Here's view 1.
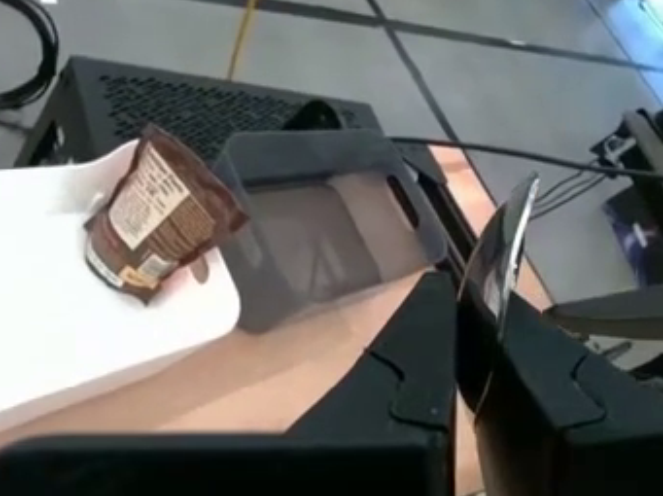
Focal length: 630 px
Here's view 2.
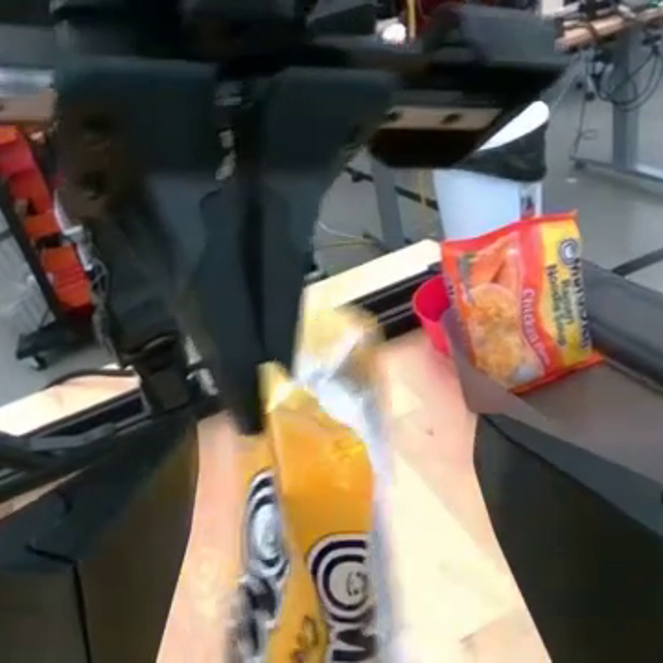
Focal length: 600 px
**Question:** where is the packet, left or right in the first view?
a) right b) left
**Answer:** b

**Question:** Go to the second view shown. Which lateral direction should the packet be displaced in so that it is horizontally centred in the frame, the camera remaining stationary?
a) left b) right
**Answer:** a

